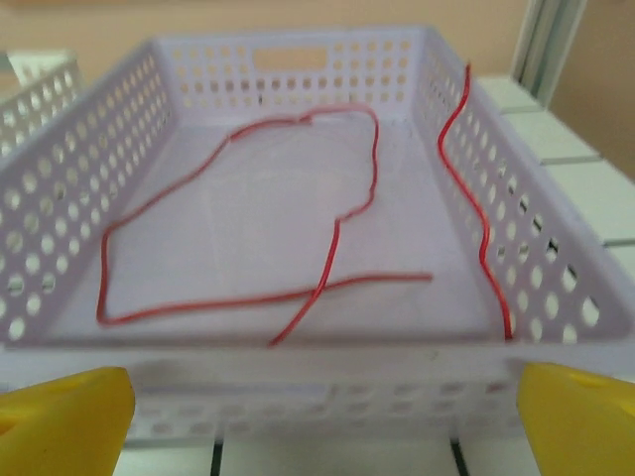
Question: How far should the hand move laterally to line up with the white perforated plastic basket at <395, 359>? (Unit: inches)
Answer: 0.7 inches to the right.

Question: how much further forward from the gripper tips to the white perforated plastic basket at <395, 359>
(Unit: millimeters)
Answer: About 12 millimeters.

